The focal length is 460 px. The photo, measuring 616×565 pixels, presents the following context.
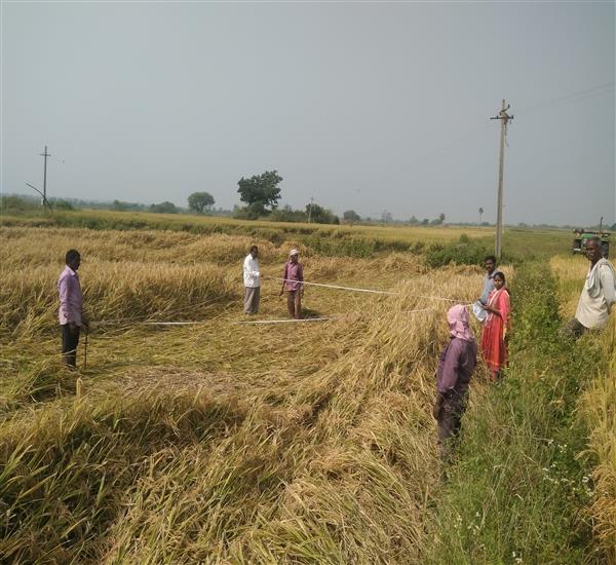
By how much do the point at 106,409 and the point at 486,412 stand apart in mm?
2853

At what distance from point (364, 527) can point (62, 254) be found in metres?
12.7

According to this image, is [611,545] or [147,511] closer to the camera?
[611,545]

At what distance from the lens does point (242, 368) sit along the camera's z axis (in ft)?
19.0

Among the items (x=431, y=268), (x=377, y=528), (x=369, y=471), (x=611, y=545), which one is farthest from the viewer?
(x=431, y=268)

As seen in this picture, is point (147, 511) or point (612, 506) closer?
point (612, 506)

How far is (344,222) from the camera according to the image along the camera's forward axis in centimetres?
5816

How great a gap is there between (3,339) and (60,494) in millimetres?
4143

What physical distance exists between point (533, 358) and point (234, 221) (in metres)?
32.9

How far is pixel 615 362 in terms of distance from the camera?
3.99 m

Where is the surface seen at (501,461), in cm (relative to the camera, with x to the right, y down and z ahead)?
(120, 111, 288)

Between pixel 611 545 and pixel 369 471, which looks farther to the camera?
pixel 369 471

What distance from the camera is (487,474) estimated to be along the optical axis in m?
2.71

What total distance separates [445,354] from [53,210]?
44.4 m

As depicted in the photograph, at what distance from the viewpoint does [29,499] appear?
9.27ft

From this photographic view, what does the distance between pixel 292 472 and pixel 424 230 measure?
40926mm

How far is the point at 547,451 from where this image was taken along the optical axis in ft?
9.52

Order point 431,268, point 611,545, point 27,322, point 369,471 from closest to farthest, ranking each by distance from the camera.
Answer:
point 611,545, point 369,471, point 27,322, point 431,268

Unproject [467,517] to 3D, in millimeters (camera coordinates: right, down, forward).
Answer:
(842, 1237, 2447)

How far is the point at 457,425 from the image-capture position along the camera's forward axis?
371cm

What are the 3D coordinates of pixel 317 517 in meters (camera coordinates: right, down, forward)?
(0.06, 1.51, 2.98)

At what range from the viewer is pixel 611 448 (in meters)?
2.74

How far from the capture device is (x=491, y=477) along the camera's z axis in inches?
106
